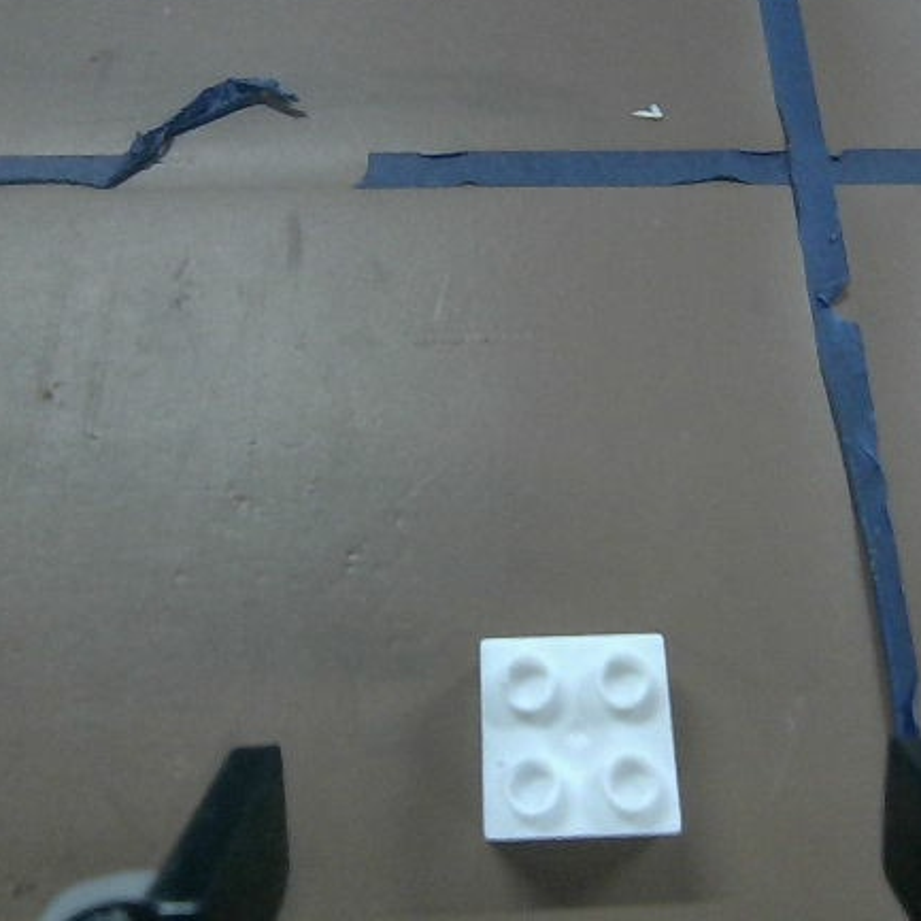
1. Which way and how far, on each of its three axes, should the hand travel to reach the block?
right: 0 millimeters, up: 2 millimeters and forward: 0 millimeters
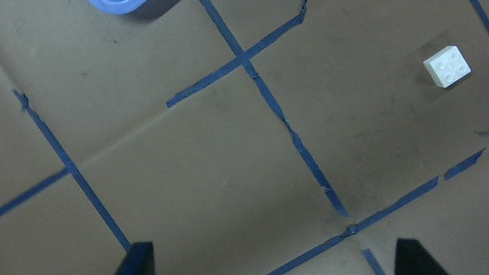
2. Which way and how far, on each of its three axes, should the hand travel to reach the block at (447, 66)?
right: 199 millimeters, up: 72 millimeters and forward: 260 millimeters
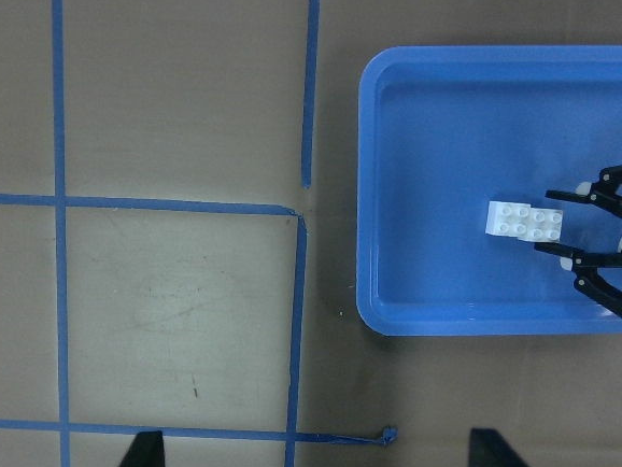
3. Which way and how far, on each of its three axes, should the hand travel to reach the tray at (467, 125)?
right: 165 millimeters, up: 146 millimeters and forward: 341 millimeters
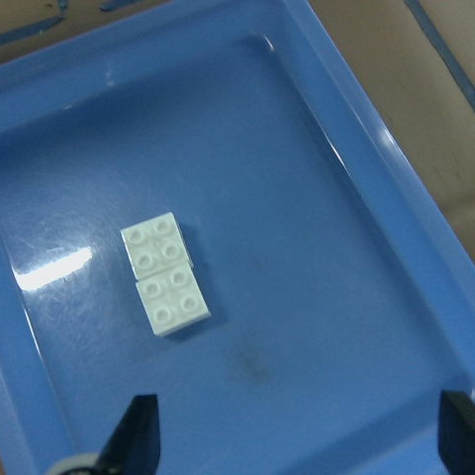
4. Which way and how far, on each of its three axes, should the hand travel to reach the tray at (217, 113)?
left: 43 millimeters, up: 124 millimeters and forward: 167 millimeters
